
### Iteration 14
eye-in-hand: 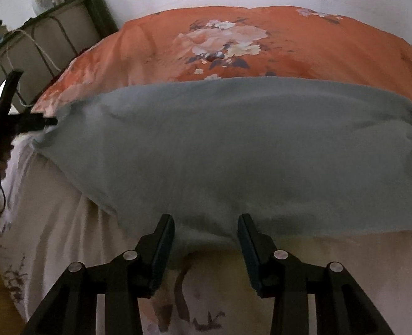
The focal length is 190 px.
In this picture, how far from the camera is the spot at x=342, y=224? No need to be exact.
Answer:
106 mm or so.
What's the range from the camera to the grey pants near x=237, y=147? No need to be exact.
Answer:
I'd estimate 160 mm.
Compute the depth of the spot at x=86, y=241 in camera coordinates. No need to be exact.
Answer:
The depth is 140 mm.

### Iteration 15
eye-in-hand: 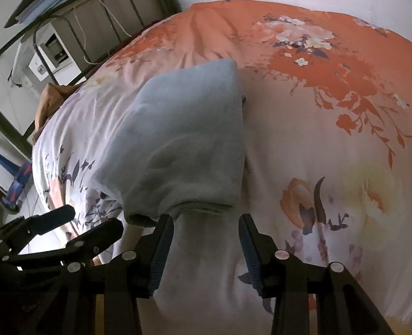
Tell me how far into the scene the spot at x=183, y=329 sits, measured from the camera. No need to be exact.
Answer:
122 mm, roughly.
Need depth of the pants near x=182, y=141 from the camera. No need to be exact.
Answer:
174 mm.
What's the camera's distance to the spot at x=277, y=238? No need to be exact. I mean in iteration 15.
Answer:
143 mm.
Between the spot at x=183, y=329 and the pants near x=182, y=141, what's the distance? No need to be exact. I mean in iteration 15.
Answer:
Somewhere around 173 mm.
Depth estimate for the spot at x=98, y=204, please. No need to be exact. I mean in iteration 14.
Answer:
Around 155 mm.
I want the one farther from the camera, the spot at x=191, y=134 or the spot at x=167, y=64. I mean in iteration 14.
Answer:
The spot at x=167, y=64 is further away.
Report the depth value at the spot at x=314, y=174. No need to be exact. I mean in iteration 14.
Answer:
127 mm.
